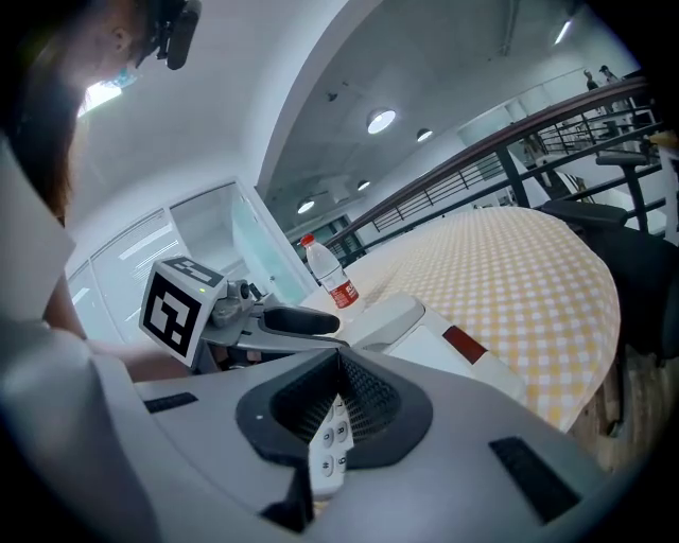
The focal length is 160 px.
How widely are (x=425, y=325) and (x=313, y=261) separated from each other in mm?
275

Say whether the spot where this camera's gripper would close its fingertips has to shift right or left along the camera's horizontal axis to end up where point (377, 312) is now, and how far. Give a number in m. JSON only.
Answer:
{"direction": "right", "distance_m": 0.053}

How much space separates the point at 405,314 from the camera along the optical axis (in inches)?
6.00

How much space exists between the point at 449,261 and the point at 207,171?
2568mm

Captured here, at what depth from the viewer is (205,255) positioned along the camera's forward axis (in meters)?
1.61

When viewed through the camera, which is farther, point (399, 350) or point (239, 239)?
point (239, 239)

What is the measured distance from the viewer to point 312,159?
12.069 feet

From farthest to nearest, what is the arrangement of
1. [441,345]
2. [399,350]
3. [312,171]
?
[312,171], [399,350], [441,345]

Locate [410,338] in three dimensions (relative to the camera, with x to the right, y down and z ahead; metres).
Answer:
(0.070, 0.067, 0.142)

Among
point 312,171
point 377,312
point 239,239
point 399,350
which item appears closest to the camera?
point 399,350

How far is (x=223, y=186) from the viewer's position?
5.314 feet

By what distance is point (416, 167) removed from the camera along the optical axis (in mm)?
4957

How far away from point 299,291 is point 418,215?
6215mm

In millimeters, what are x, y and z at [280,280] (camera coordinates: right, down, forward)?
(-870, 151, 2327)

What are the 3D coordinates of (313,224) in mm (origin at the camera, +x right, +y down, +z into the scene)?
(-879, -1636, 5495)

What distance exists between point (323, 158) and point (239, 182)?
2999 mm

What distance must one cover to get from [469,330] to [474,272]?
0.14 m

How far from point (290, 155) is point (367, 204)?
4659 millimetres

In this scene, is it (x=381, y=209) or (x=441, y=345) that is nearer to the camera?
(x=441, y=345)

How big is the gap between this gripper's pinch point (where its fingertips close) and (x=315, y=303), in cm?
59.8

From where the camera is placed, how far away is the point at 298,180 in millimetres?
4292

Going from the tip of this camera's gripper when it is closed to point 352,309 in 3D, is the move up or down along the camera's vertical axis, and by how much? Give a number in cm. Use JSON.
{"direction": "down", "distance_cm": 3.9}

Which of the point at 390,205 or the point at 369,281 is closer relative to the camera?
the point at 369,281

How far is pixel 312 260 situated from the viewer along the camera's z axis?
14.33 inches

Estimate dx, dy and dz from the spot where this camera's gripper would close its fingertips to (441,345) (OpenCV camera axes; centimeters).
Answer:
(9.1, 0.8, 0.3)

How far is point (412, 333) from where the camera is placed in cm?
14.5

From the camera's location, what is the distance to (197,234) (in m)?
1.54
